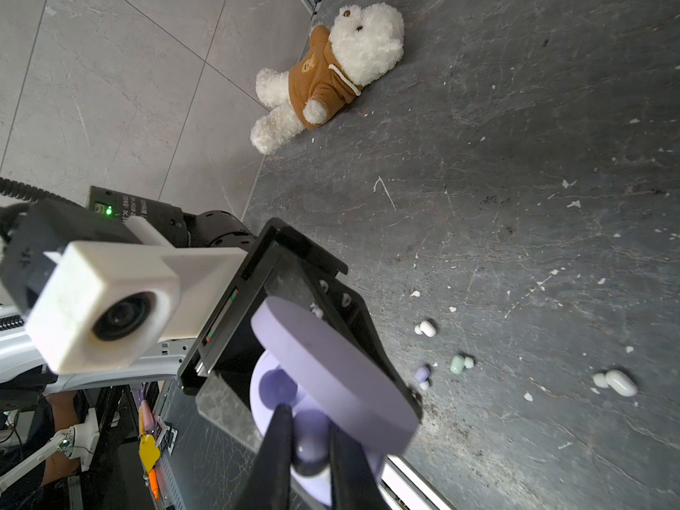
Depth reading at the lilac earbud at (312, 439)? [millimeters] 82 mm
If I'm looking through this camera, how far away is the spot at pixel (542, 176)? [millimeters] 364 mm
What's the z-distance of the spot at pixel (281, 405) from the camera? [millimeters] 89 mm
Measure the straight-line distance from the spot at pixel (605, 51) to the lilac earbud at (312, 439). [millimeters] 483 mm
Farther one, the spot at pixel (521, 168) or the spot at pixel (622, 256)? The spot at pixel (521, 168)
